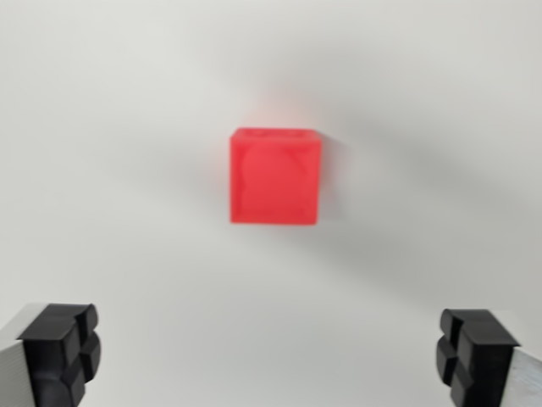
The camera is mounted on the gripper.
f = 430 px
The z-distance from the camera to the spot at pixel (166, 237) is 32 cm.
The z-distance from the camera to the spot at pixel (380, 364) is 35 cm.
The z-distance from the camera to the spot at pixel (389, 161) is 30 cm.
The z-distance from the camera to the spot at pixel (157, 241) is 32 cm.
